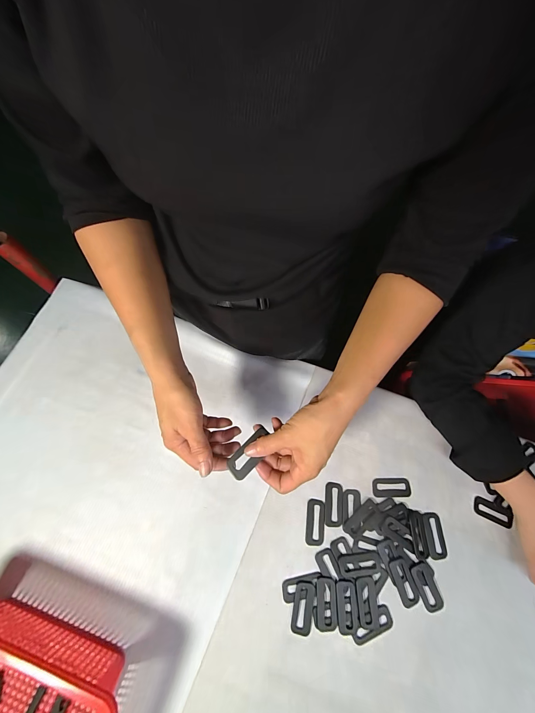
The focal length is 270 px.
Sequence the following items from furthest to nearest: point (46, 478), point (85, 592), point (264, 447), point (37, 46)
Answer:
point (46, 478)
point (85, 592)
point (264, 447)
point (37, 46)

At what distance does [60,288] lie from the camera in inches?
20.59

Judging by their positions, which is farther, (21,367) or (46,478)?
(21,367)

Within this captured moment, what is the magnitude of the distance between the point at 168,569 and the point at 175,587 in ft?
0.08

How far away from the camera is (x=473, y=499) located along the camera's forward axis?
43.1 cm

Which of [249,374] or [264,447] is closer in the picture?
[264,447]

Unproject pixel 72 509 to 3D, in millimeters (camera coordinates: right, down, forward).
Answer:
(-288, 226, 397)

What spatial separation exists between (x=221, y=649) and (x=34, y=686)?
0.750 feet

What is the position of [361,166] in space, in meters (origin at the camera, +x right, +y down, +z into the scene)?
(0.068, -0.139, 0.197)

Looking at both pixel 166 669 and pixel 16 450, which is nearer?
pixel 166 669

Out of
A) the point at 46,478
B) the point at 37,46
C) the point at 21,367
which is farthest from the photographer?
the point at 21,367

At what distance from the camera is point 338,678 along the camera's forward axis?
1.161ft

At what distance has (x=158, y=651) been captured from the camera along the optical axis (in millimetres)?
352

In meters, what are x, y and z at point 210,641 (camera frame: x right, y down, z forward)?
(-0.075, 0.377, 0.356)

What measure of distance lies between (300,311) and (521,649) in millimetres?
553

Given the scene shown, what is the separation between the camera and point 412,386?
0.47 meters

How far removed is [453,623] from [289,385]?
1.314 ft

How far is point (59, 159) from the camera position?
23.6cm

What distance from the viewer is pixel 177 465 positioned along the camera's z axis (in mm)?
418

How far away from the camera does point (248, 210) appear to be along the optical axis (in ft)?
0.80

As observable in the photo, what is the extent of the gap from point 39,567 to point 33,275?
476 mm

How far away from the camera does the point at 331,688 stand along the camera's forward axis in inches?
13.83

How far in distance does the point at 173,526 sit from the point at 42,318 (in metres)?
0.44
